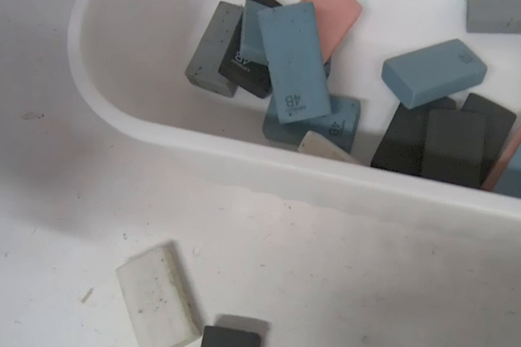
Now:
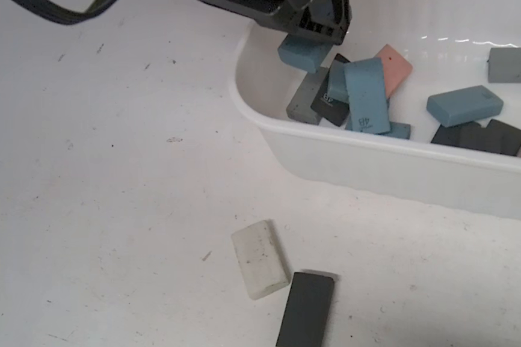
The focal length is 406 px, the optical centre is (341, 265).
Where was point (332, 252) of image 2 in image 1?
[258, 288]
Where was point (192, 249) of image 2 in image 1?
[68, 285]
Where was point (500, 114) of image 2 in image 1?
[481, 84]
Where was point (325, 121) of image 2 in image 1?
[241, 95]
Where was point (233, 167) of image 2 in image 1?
[118, 159]
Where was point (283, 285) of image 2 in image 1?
[192, 340]
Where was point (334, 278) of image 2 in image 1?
[260, 331]
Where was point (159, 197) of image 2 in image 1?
[16, 206]
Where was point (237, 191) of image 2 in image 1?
[127, 196]
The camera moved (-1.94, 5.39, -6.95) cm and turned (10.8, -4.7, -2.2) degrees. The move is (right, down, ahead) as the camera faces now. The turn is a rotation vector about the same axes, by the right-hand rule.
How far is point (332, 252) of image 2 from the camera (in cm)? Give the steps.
Same point in image 1: (258, 288)
Lens distortion: small
Without the rotation = (258, 288) rotated by (-10.8, 4.7, 2.2) degrees = (288, 363)
Parallax in y = 363 - 252 = 111 px
Pixels from centre = 363 - 265 = 98 px
Depth = (focal length · move down - pixels from centre · move ahead) / parallax = (406 · 5.39 - 98 · (-6.95)) / 111 = (2188.34 - (-681.1)) / 111 = 2869.44 / 111 = 25.9 cm
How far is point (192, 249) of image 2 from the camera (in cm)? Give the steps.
Same point in image 1: (68, 285)
Lens distortion: small
Without the rotation = (68, 285) rotated by (-10.8, 4.7, 2.2) degrees = (106, 351)
Parallax in y = 351 - 249 = 102 px
Pixels from centre = 351 - 265 = 86 px
Depth = (focal length · move down - pixels from centre · move ahead) / parallax = (406 · 5.39 - 86 · (-6.95)) / 102 = (2188.34 - (-597.7)) / 102 = 2786.04 / 102 = 27.3 cm
